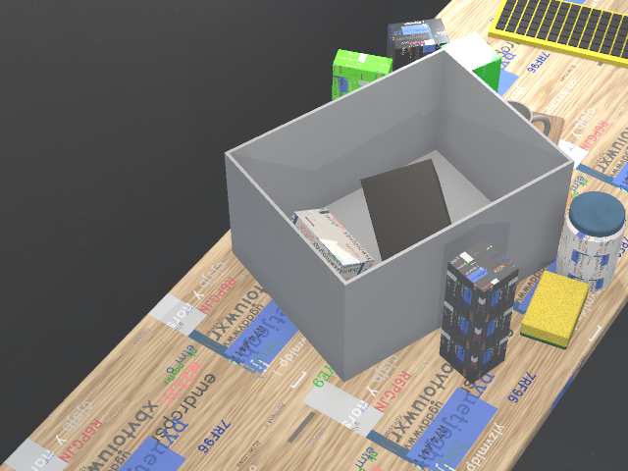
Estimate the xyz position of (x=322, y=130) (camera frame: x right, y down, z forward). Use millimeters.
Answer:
(13, -157, 2097)

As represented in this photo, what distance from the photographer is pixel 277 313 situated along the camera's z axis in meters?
2.091

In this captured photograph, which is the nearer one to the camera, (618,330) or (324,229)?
(324,229)

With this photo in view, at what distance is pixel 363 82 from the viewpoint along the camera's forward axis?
2224 mm

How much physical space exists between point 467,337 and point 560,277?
231 mm

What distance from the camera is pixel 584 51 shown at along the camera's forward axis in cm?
245.4

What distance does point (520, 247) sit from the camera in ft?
6.748

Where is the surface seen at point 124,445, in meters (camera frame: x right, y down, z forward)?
(-0.264, 0.292, 1.939)

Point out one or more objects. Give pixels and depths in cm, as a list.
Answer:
- jar [592, 239]: 202.0 cm

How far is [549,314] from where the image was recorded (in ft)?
6.711

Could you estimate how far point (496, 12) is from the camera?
2.548 meters

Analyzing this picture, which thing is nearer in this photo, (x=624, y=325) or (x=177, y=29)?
(x=177, y=29)

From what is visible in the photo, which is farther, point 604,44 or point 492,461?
point 604,44

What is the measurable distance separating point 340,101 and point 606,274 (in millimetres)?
474

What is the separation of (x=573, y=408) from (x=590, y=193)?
107.1 cm

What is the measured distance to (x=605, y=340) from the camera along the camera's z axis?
314.1 centimetres

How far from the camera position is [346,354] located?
195.8cm

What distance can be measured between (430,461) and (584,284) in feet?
1.243
